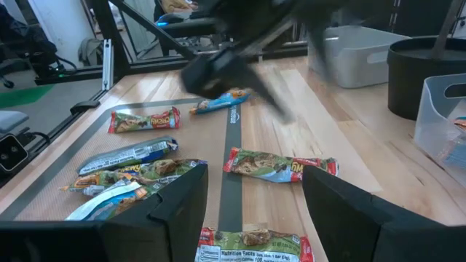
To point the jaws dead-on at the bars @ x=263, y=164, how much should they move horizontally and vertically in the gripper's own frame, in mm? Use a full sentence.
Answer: The in-plane displacement from the gripper axis to the bars @ x=263, y=164 amounts to 27 mm to the right and 84 mm down.
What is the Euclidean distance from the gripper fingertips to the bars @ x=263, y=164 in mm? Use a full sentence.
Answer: The gap between the jaw tips and the bars @ x=263, y=164 is about 185 mm.
